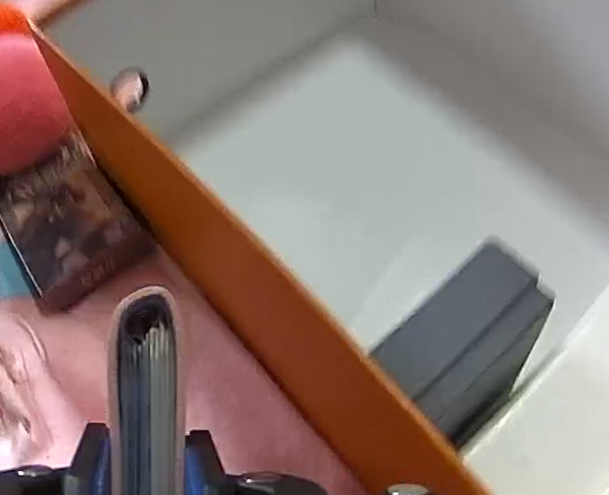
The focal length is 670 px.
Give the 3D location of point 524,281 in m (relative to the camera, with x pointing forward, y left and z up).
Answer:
(0.229, -0.078, -0.011)

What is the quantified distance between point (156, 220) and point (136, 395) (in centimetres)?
17.3

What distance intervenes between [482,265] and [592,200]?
0.450ft

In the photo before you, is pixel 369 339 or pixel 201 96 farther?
pixel 201 96

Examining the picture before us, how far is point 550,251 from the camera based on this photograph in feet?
1.04

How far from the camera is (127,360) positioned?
0.441 ft

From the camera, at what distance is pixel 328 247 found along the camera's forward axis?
0.33 meters

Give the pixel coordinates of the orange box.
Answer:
(252, 291)

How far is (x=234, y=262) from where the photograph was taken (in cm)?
22.6

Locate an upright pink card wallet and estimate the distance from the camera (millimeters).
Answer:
(146, 399), 133 millimeters

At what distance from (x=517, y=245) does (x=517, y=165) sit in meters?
0.05

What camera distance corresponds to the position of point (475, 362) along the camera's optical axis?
8.44 inches

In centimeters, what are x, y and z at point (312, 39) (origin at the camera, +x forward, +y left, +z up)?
(40.4, -0.9, 12.8)

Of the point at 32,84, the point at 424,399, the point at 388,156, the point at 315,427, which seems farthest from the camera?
the point at 388,156

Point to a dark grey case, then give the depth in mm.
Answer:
(476, 345), 217 mm

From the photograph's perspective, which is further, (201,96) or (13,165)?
(201,96)

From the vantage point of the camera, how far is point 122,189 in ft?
1.06

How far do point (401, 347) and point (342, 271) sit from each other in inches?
4.12

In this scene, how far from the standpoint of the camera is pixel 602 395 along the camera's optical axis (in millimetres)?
250

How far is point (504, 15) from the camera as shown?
34.0 cm
